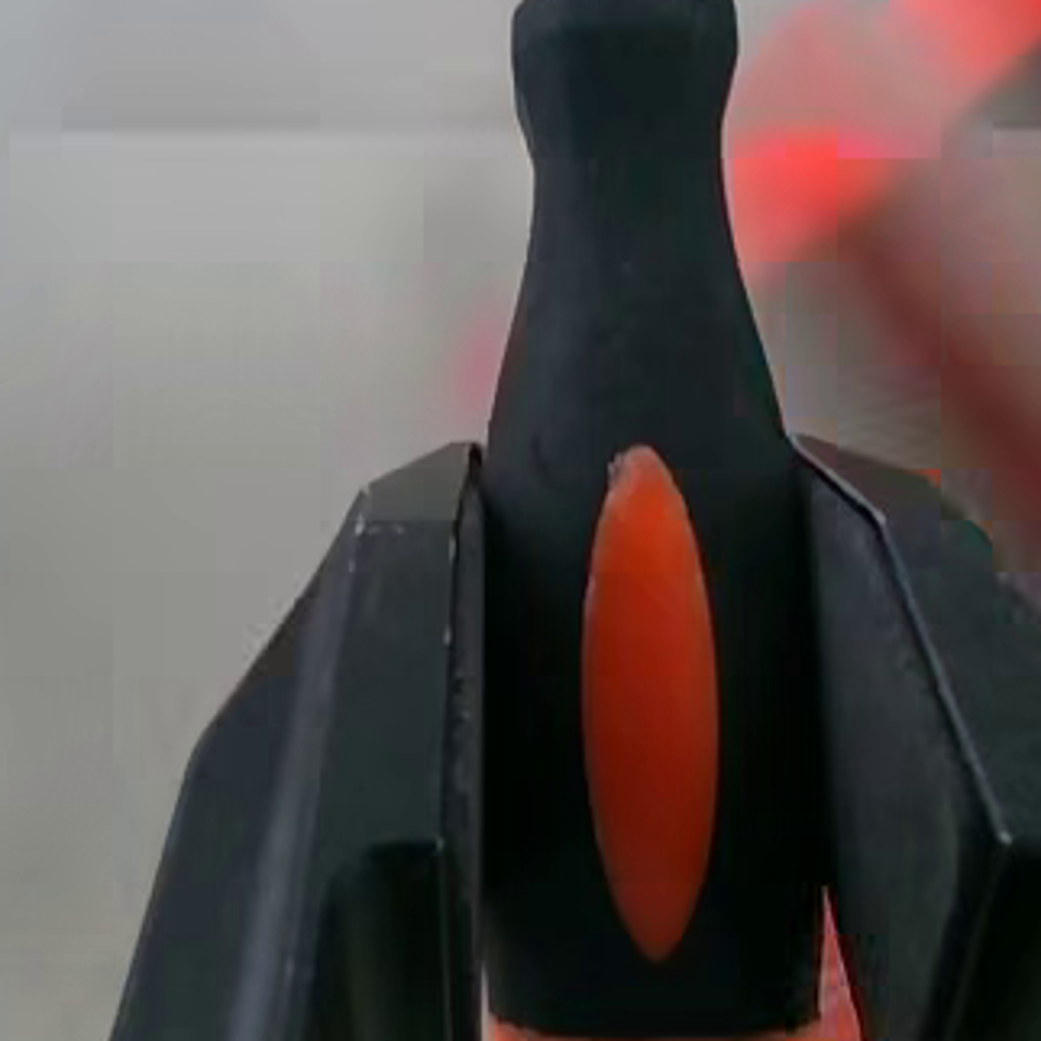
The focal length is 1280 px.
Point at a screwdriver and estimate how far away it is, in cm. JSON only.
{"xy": [606, 609], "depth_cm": 7.7}
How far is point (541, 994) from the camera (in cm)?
8.1
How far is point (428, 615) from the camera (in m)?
0.07
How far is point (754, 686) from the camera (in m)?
0.08
